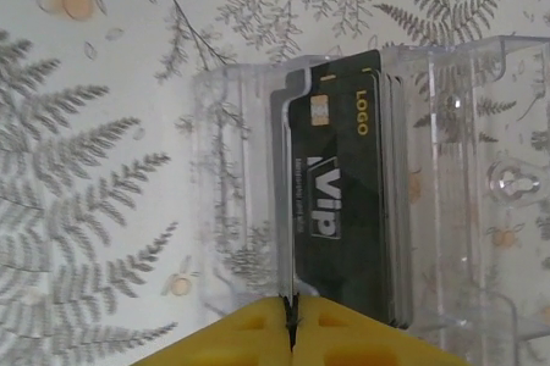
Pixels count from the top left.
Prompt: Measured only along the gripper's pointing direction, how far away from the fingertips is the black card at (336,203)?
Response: 7.9 centimeters.

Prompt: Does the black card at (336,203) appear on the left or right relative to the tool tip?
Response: Right.

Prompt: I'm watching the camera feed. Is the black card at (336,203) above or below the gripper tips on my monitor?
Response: Above.

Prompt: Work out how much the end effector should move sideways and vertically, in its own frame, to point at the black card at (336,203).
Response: Right 1.8 centimeters; down 2.2 centimeters.

